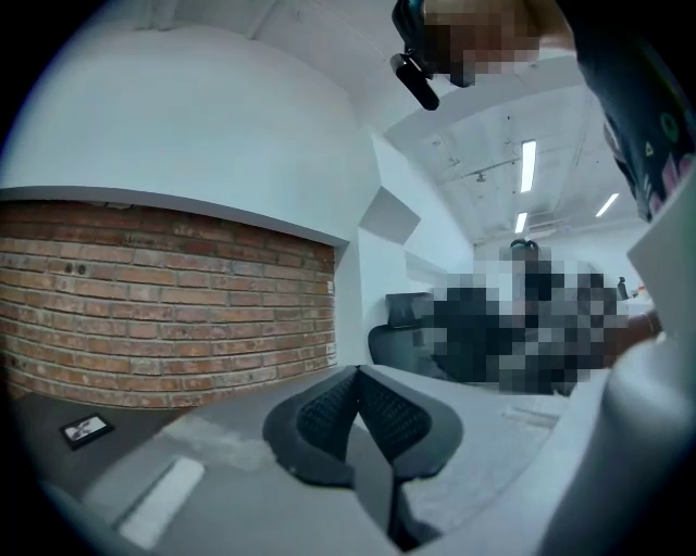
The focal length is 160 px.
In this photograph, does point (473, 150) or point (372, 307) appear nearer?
point (372, 307)

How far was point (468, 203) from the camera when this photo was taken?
2.82 m

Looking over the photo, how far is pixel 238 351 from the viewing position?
492 millimetres

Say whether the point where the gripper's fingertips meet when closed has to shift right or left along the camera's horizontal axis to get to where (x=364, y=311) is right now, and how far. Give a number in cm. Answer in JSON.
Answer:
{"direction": "right", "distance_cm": 5.0}

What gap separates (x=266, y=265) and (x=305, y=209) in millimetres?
274

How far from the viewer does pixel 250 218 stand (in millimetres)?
498

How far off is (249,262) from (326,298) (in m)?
0.39

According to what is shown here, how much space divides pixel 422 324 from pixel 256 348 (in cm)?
74.7

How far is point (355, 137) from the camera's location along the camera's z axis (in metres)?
0.80

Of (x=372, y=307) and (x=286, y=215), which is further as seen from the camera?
(x=372, y=307)

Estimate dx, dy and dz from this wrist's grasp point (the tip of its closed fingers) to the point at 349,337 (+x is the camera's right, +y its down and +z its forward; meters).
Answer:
(-0.015, 0.208, 0.610)

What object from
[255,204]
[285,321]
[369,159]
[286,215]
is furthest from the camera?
[369,159]

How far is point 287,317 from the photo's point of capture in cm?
64.3

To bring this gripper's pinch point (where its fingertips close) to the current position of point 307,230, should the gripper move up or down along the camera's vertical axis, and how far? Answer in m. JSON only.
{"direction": "up", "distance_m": 0.252}

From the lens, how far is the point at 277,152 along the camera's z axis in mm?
537

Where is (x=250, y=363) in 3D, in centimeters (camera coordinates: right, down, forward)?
(-37.3, 31.0, 51.1)

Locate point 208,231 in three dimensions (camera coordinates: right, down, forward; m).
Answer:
(-0.519, -0.176, 0.469)

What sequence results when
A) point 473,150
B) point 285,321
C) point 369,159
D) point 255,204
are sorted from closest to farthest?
point 255,204 < point 285,321 < point 369,159 < point 473,150

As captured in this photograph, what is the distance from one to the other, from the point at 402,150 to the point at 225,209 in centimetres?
113.5

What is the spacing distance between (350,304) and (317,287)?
180 millimetres

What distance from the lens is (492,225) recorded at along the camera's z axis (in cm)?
344.3

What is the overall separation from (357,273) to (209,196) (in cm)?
61.9

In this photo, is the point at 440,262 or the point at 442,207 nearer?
the point at 440,262

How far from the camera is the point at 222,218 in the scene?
0.51m

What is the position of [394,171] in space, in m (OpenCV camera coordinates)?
(0.233, -0.593, 0.774)

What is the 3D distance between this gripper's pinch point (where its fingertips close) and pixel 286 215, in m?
0.58

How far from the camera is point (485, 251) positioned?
13.788ft
